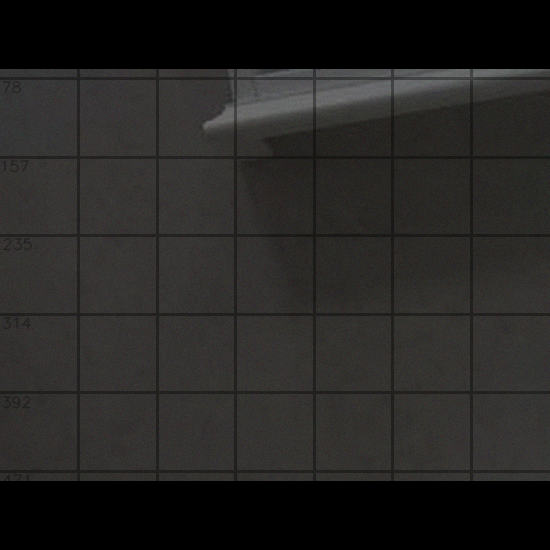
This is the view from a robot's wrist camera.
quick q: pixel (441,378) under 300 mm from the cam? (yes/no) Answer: no
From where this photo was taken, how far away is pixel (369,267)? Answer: around 661 mm
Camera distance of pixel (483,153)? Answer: around 647 mm
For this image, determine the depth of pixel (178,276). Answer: around 681 mm
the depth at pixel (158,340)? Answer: around 685 mm
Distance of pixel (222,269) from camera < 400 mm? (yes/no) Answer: no
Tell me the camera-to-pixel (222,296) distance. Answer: around 677 mm
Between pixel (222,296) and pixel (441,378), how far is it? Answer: around 199 mm
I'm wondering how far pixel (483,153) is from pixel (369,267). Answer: around 129 mm
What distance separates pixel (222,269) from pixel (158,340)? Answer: around 84 mm
